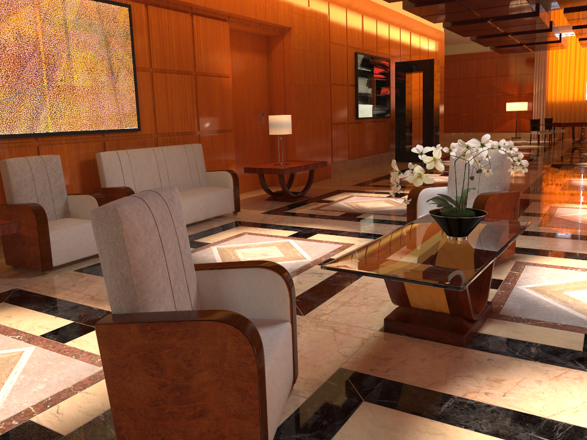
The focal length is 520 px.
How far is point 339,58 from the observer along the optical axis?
34.8ft

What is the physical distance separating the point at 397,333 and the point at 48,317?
88.2 inches

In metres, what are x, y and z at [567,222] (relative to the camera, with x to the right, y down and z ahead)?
(2.99, 0.03, 5.66)

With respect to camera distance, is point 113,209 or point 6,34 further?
point 6,34

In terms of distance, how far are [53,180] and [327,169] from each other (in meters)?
6.11

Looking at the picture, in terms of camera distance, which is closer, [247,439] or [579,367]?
[247,439]

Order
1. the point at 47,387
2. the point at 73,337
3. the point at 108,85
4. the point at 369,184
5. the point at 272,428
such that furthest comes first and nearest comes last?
the point at 369,184 → the point at 108,85 → the point at 73,337 → the point at 47,387 → the point at 272,428

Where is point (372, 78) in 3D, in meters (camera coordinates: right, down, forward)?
(1.83, -3.30, 11.94)

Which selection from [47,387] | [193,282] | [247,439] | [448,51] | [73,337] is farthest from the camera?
[448,51]

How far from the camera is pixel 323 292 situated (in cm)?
374

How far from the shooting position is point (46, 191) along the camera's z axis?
4.76 metres

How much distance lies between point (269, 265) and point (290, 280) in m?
0.12

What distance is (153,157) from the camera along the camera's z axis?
6049 millimetres

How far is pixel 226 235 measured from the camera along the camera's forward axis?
18.4 feet

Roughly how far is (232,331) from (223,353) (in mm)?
84

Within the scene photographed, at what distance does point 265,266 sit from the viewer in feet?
7.62

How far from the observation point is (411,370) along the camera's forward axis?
8.44 feet

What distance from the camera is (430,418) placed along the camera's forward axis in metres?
2.18

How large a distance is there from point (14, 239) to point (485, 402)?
3916mm

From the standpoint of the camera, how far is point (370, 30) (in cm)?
1181

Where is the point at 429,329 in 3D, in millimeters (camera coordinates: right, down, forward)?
(751, 604, 2895)

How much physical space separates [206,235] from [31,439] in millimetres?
3611

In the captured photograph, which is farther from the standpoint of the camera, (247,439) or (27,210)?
(27,210)
